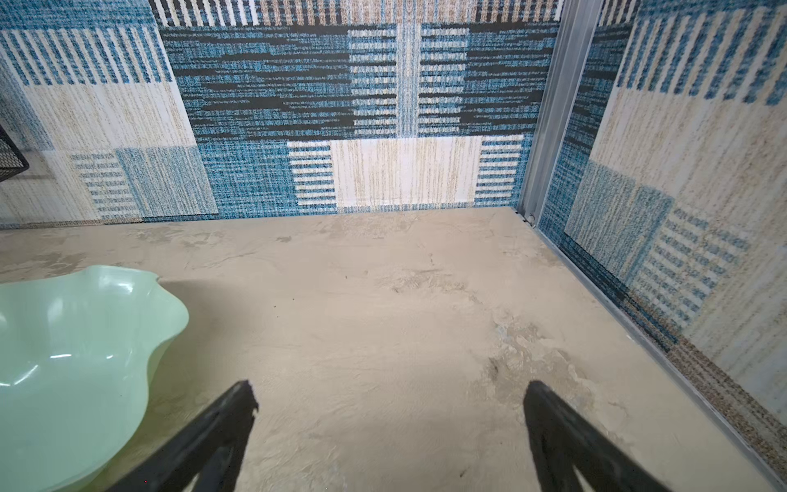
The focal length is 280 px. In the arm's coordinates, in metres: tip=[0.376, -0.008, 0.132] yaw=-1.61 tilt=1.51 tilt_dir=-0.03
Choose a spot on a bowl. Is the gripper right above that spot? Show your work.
Bowl: at (91, 325)
Spot straight below the gripper: below the picture
Offset right in the picture ~ -0.247 m
Offset up in the picture ~ 0.110 m
Picture right, in the arm's axes = (cos(yaw), sin(yaw)) = (cos(-1.61), sin(-1.61)) = (-0.039, -0.999)
Picture up, in the arm's axes = (-sin(yaw), cos(yaw)) = (0.999, -0.039)
Move = offset right * picture right + offset up * picture up = -0.247 * (-0.039, -0.999) + 0.110 * (0.999, -0.039) = (0.120, 0.242) m
Goal = tip + move = (0.376, -0.008) + (0.120, 0.242) = (0.496, 0.234) m
Length of the move = sqrt(0.120**2 + 0.242**2) = 0.270 m
Lined up (within 0.02 m)? 0.270 >= 0.02, so no
